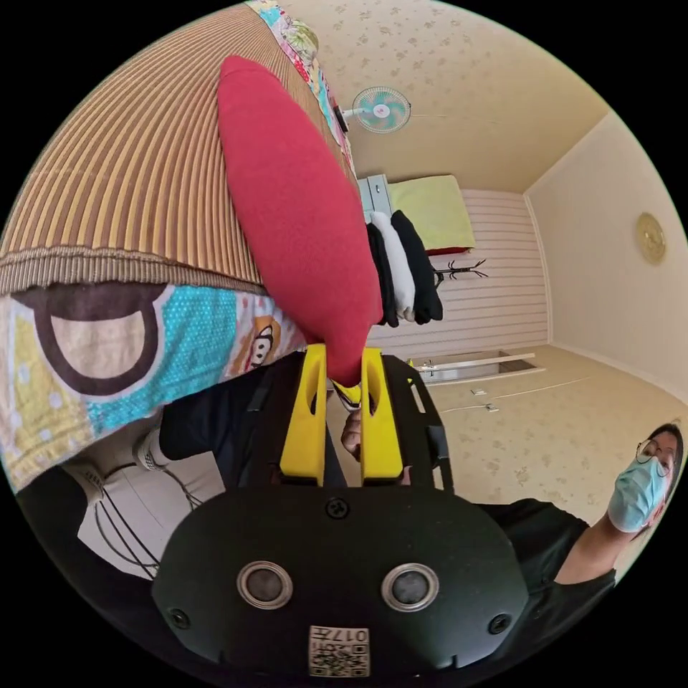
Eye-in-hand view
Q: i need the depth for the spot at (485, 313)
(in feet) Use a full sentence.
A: The z-distance from the camera to the spot at (485, 313) is 8.0 ft.
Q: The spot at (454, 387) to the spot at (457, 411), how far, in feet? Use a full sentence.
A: Measured in 3D, the distance from the spot at (454, 387) to the spot at (457, 411) is 1.5 ft.
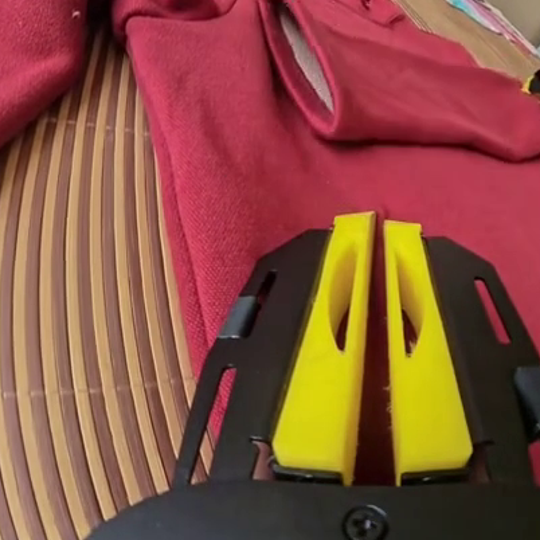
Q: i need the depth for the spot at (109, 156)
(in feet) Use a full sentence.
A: The z-distance from the camera to the spot at (109, 156) is 0.5 ft.
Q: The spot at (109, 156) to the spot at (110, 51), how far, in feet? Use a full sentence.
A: Measured in 3D, the distance from the spot at (109, 156) to the spot at (110, 51) is 0.3 ft.
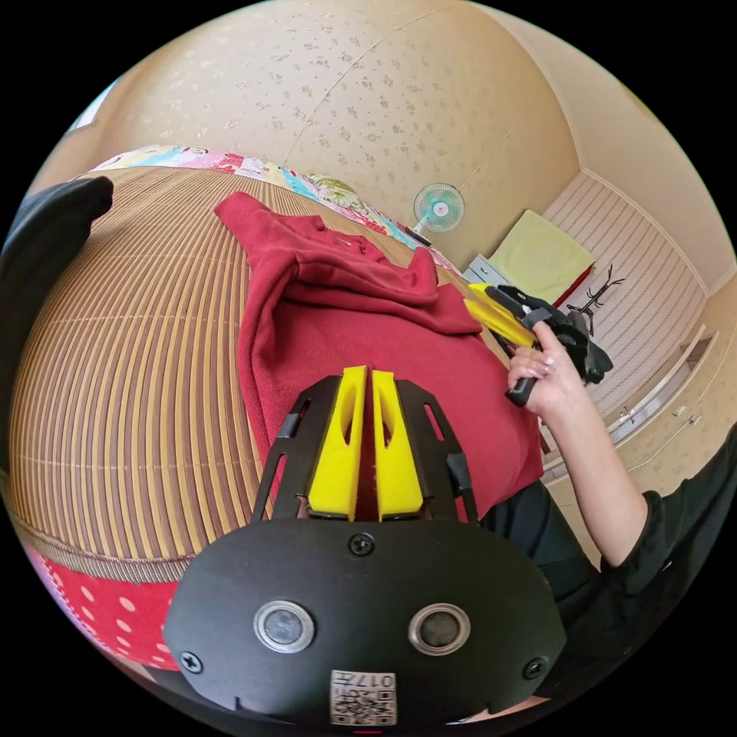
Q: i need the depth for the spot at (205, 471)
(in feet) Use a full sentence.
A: The z-distance from the camera to the spot at (205, 471) is 0.3 ft.
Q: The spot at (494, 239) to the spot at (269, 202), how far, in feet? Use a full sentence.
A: Measured in 3D, the distance from the spot at (494, 239) to the spot at (269, 202) is 8.9 ft.
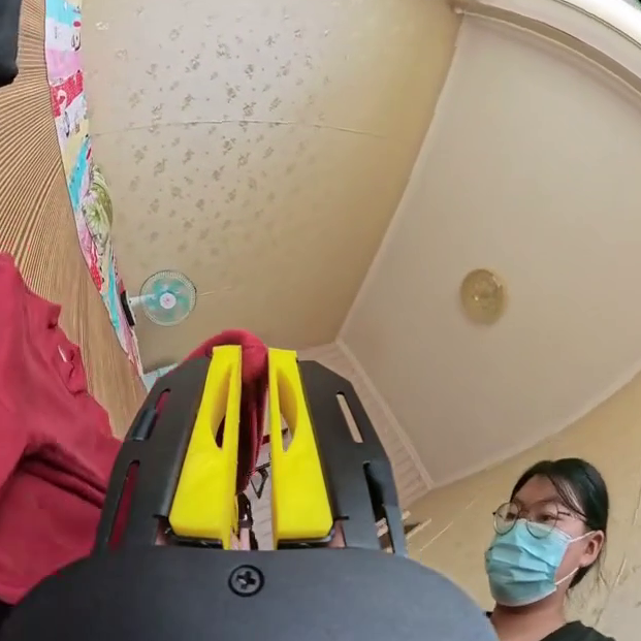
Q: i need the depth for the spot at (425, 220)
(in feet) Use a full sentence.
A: The z-distance from the camera to the spot at (425, 220) is 9.3 ft.
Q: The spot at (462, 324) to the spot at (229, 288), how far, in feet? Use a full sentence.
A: Measured in 3D, the distance from the spot at (462, 324) to the spot at (229, 288) is 7.5 ft.
